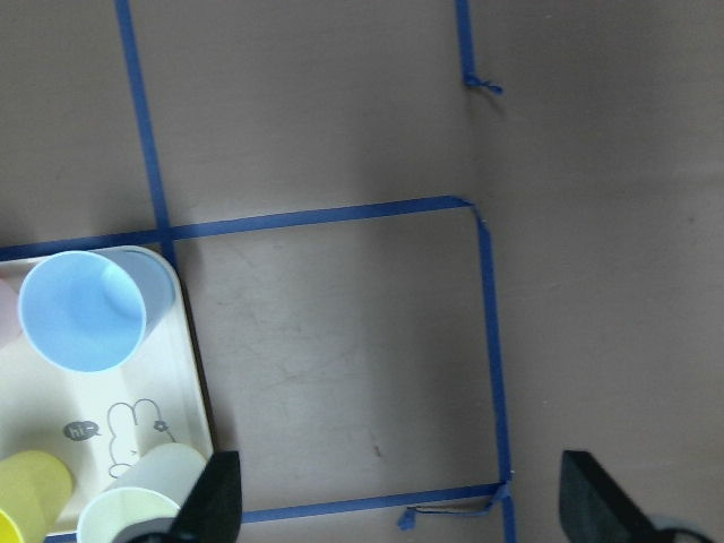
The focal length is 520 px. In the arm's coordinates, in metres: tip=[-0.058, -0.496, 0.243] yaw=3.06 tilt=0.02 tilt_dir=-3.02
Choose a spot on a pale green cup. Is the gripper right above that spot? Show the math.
Pale green cup: at (130, 510)
Spot straight below the gripper: (375, 313)
Offset right in the picture ≈ -0.192 m
Offset up in the picture ≈ -0.144 m
Picture right, in the arm's axes = (cos(yaw), sin(yaw)) = (cos(3.06), sin(3.06)) = (-0.997, 0.082)
Picture up, in the arm's axes = (-sin(yaw), cos(yaw)) = (-0.082, -0.997)
Move = offset right * picture right + offset up * picture up = -0.192 * (-0.997, 0.082) + (-0.144) * (-0.082, -0.997) = (0.203, 0.128) m
New position = tip + move = (-0.058, -0.496) + (0.203, 0.128) = (0.145, -0.368) m
Length of the move = sqrt(0.203^2 + 0.128^2) = 0.240 m
Lined up (within 0.02 m)? 0.240 >= 0.02, so no
